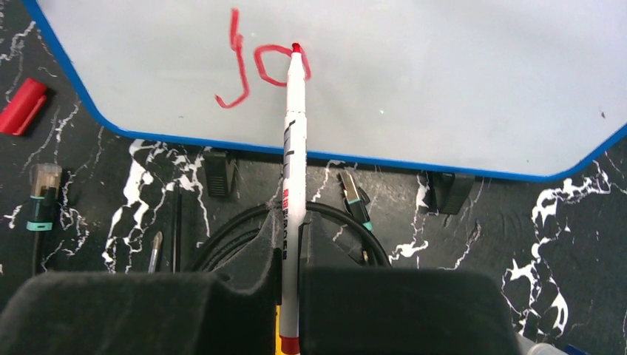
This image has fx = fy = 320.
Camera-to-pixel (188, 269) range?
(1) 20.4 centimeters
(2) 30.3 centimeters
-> 1
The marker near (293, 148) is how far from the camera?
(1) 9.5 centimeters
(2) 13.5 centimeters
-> 2
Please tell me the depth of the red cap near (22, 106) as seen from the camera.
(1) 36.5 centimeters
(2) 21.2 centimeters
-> 2
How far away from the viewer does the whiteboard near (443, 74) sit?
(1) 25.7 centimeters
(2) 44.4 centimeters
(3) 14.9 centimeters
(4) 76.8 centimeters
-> 3
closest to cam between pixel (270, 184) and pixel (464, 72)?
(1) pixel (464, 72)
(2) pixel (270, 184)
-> 1
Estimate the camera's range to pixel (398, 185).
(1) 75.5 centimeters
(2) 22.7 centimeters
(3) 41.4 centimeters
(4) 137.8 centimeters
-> 2
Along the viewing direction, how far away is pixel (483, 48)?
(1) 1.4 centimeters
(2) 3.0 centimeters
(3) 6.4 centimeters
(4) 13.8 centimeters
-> 4
